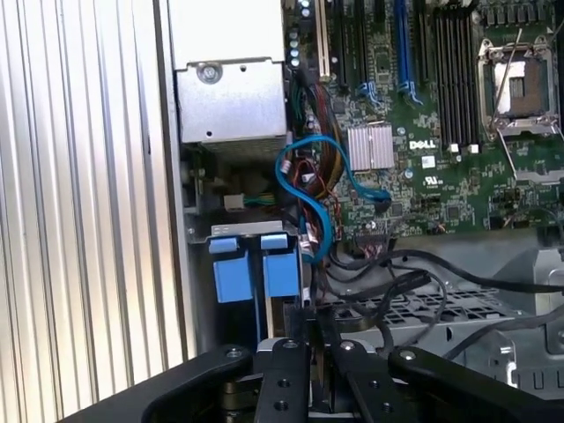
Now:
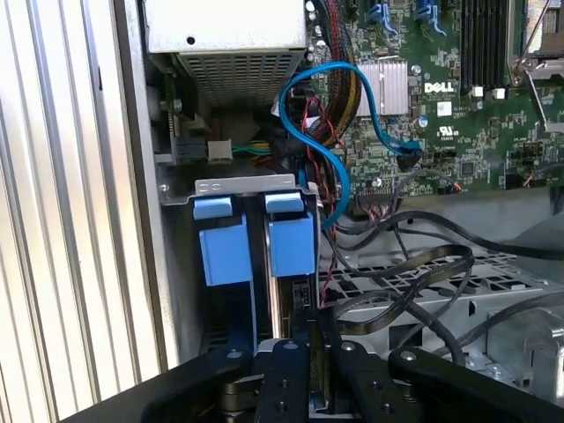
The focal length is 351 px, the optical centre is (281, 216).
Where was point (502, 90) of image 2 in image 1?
[476, 146]
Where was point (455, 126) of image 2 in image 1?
[439, 176]
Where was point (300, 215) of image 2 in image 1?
[287, 251]
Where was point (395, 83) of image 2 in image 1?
[382, 143]
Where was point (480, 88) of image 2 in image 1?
[456, 145]
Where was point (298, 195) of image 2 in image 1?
[285, 236]
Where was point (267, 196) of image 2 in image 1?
[262, 237]
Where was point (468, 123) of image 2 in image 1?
[451, 173]
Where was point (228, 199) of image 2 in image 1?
[234, 239]
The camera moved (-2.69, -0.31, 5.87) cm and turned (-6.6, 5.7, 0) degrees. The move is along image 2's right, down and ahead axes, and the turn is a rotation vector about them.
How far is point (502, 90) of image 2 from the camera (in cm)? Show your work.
In image 1: (476, 146)
Lens distortion: small
Corrected for the turn = (476, 146) rotated by (6.6, -5.7, 0) degrees = (437, 107)
Parallax in x = 437 - 502 = -65 px
Pixels from centre = 437 - 281 = 156 px
Depth = (focal length · move right - pixels from centre · move ahead) / parallax = (351 · (-2.69) - 156 · 5.87) / (-65) = (-944.19 - 915.72) / (-65) = -1859.91 / (-65) = 28.6 cm
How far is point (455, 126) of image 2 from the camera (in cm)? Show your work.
In image 1: (439, 176)
Lens distortion: small
Corrected for the turn = (439, 176) rotated by (6.6, -5.7, 0) degrees = (401, 137)
Parallax in x = 401 - 455 = -54 px
Pixels from centre = 401 - 281 = 120 px
Depth = (focal length · move right - pixels from centre · move ahead) / parallax = (351 · (-2.69) - 120 · 5.87) / (-54) = (-944.19 - 704.4) / (-54) = -1648.59 / (-54) = 30.5 cm
